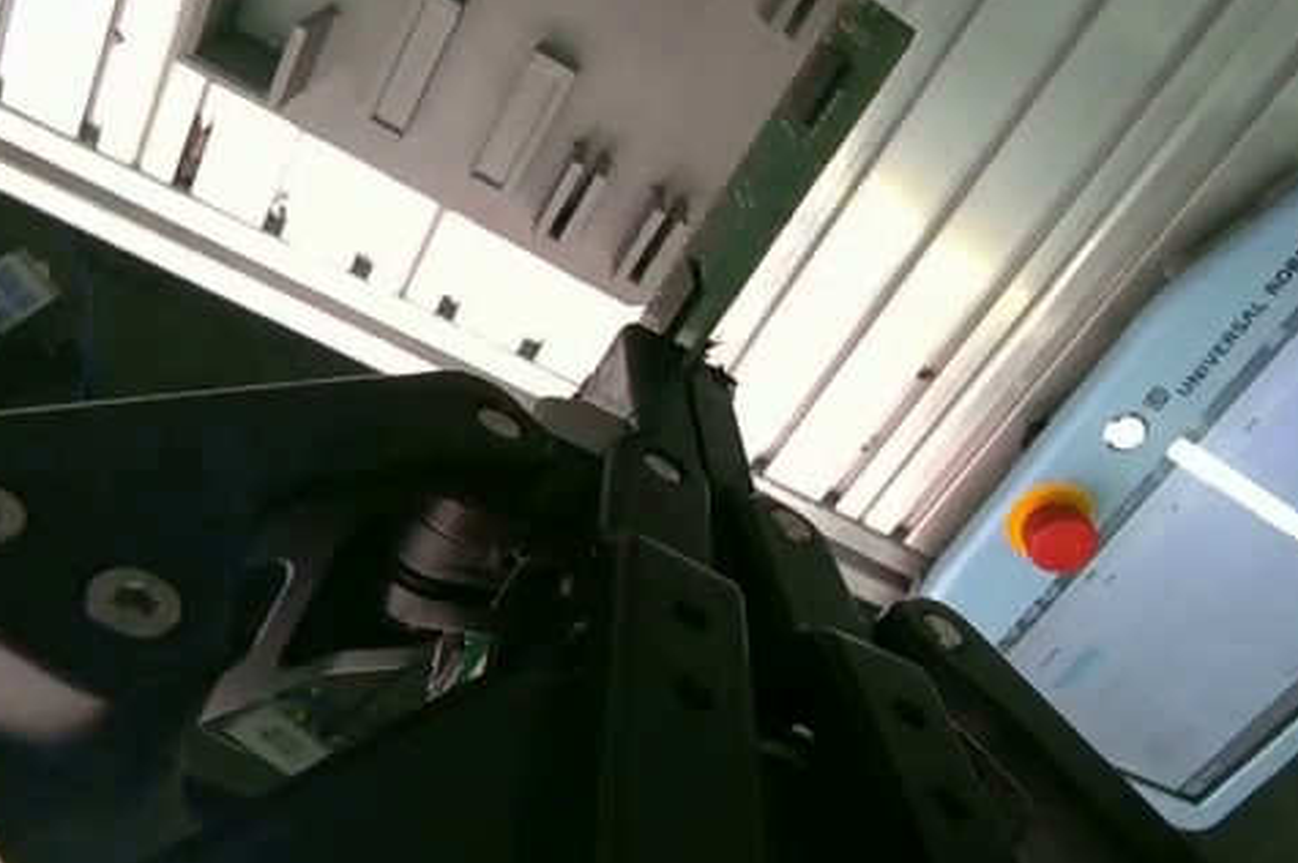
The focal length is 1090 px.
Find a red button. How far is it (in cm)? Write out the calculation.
Pixel: (1061, 539)
Edge pixels: (1023, 538), (1097, 538)
Apparent span = 1097 − 1023 = 74 px
Real span ≈ 3.0 cm
Depth = focal length × real span / apparent span = 1090 × 3.0 / 74 = 44.2 cm
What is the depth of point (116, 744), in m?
0.068
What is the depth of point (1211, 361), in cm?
42.9
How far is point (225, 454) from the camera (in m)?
0.090
